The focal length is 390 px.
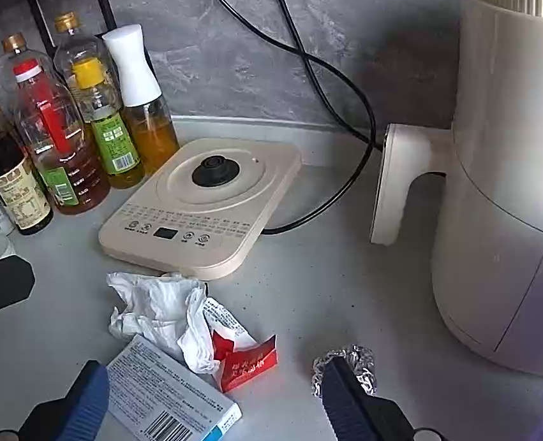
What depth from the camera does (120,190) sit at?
519mm

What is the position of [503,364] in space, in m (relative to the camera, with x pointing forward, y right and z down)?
(0.249, 0.183, 0.103)

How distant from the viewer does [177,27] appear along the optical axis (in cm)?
45.8

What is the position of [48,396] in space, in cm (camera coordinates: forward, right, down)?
(27.7, -19.2, 15.3)

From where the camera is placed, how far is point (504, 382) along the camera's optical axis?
24.8 cm

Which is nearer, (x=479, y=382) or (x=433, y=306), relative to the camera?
(x=479, y=382)

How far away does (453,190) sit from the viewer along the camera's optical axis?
25.6 centimetres

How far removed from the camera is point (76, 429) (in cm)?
7.4

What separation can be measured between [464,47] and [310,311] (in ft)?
0.789

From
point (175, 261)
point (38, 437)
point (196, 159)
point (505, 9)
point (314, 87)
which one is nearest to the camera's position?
point (38, 437)

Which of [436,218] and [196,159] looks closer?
[436,218]

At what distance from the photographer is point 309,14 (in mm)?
391

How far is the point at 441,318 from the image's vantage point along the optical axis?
11.94 inches

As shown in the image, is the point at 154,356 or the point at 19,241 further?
the point at 19,241

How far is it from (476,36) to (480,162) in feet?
0.244

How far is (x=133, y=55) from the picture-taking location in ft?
1.410

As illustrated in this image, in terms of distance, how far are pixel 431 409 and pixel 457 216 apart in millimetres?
137

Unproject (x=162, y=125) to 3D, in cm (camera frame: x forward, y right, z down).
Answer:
(50.2, -14.3, -12.9)

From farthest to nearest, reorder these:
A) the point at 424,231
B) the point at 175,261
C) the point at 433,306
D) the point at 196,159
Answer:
the point at 196,159, the point at 424,231, the point at 175,261, the point at 433,306

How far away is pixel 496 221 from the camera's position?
0.204 metres

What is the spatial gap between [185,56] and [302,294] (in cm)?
34.8

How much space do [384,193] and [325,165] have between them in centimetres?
18.7

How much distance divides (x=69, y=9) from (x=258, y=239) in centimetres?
45.4
